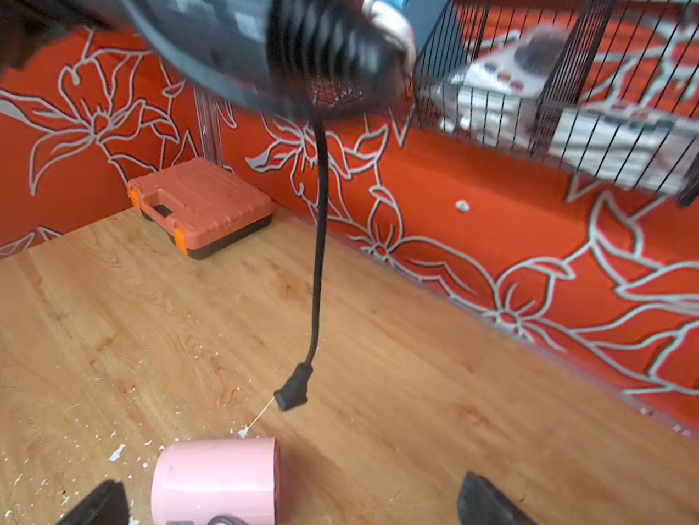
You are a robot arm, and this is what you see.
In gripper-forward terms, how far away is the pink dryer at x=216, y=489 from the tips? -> 14.9 centimeters
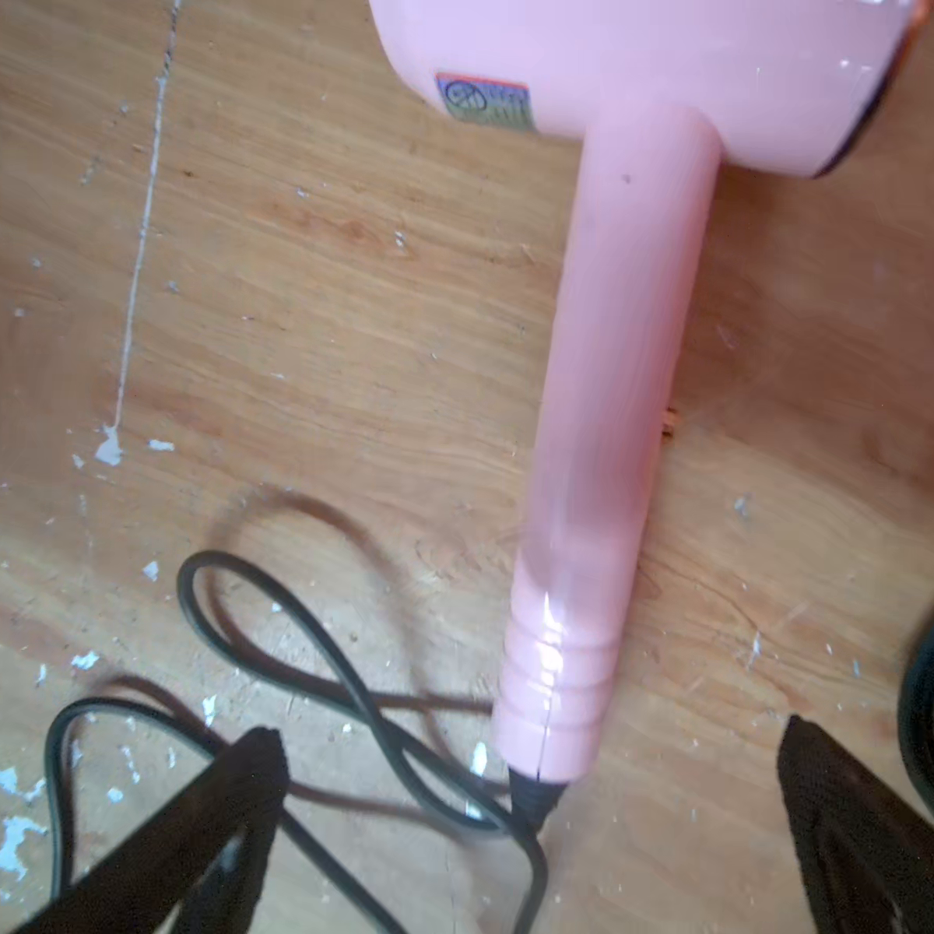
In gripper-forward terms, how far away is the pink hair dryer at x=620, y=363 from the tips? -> 6.3 centimeters
